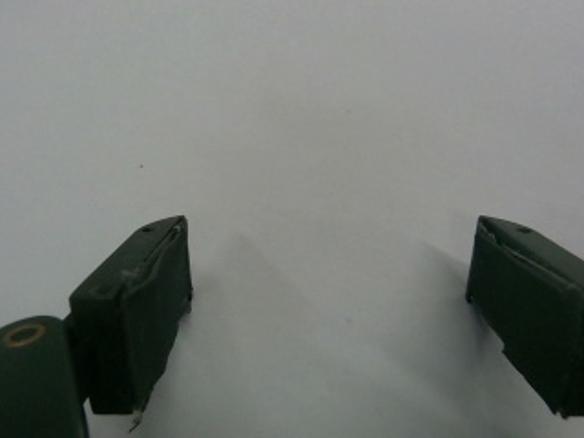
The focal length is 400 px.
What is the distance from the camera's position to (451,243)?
4.40 inches

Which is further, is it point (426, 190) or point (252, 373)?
point (426, 190)

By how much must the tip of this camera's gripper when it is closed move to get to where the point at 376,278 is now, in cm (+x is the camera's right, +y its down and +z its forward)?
(1.3, 1.0, -0.6)

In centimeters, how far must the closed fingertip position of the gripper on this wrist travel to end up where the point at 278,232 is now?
1.4

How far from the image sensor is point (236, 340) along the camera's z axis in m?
0.10

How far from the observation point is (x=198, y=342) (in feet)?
0.32

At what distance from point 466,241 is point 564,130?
0.06 meters

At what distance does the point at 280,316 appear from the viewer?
0.10m

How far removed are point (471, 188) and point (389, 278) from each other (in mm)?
41

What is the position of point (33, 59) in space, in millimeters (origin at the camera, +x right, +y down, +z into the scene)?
(-99, -61, 152)

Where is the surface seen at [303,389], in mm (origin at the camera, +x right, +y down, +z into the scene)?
(3, 40, 93)

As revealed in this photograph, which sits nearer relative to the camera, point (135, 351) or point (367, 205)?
point (135, 351)

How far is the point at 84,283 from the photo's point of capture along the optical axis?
0.210 feet

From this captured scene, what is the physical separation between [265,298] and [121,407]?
0.05 m

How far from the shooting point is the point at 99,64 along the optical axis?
0.492ft

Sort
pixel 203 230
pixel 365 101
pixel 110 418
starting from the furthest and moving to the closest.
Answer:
pixel 365 101 → pixel 203 230 → pixel 110 418

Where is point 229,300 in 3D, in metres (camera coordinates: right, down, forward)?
(-0.016, 0.021, 0.104)

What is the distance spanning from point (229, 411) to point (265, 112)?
9.3 centimetres

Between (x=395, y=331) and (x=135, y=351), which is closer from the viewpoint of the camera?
(x=135, y=351)

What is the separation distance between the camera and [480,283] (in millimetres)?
86

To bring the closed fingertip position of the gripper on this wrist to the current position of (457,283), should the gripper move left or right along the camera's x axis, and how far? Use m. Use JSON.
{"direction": "right", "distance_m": 0.034}

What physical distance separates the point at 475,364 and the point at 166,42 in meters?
0.15

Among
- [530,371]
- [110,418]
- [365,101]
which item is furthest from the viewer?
[365,101]

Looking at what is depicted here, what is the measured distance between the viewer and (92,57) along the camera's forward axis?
152 millimetres

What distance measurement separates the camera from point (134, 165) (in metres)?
0.13

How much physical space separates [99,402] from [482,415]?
0.08 meters

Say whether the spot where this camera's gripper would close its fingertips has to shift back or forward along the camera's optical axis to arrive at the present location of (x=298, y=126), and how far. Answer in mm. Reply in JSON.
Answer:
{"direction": "forward", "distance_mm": 21}
